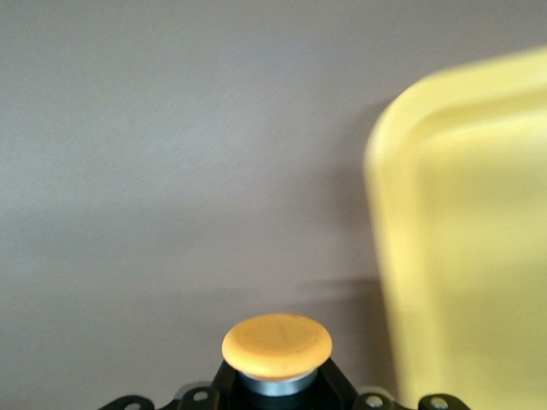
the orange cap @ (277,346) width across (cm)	4
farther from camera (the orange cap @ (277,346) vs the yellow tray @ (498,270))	yellow tray
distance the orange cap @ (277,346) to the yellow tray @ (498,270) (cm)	14
